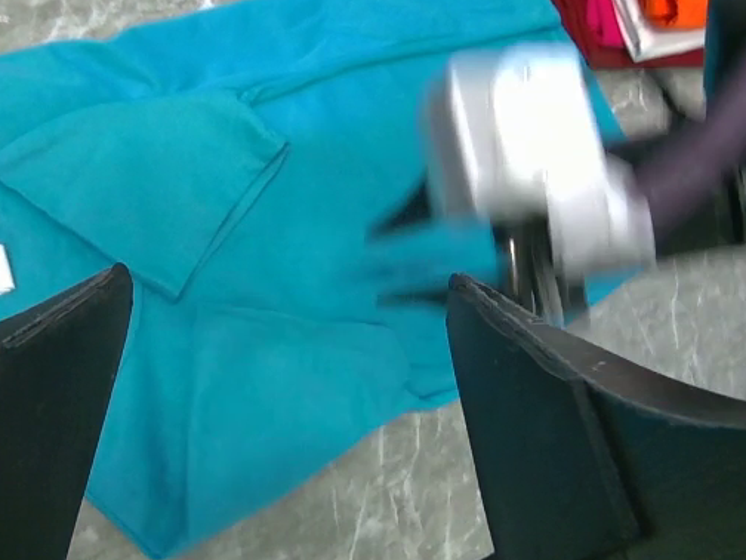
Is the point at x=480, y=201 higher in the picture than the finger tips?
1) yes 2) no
1
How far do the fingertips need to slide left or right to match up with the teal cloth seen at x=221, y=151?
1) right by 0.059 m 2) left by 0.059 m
2
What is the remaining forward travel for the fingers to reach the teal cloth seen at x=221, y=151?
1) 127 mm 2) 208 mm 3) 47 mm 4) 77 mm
2
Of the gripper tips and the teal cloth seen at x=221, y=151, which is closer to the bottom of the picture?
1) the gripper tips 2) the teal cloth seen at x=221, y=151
1
